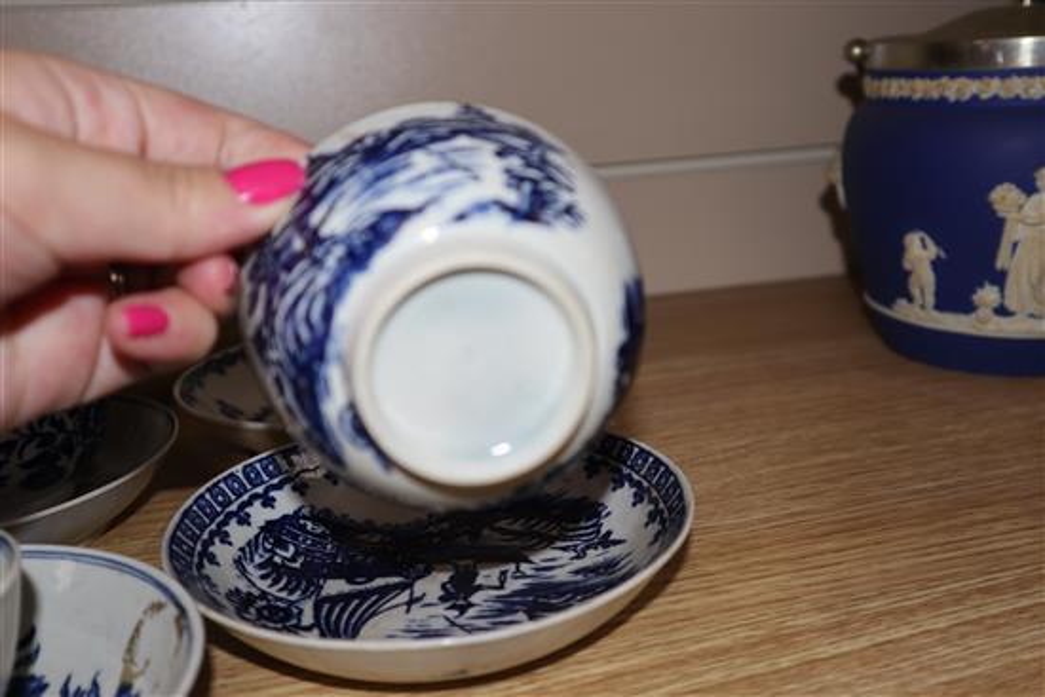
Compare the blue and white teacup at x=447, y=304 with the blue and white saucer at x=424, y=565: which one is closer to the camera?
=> blue and white teacup
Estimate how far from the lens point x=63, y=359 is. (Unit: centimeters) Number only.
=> 38.9
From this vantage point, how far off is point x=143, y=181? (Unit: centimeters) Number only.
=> 34.2
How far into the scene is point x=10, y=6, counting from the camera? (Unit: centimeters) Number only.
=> 54.5
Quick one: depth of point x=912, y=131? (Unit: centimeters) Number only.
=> 51.4
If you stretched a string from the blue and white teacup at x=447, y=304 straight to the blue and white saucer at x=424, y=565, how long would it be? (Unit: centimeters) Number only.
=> 9.8
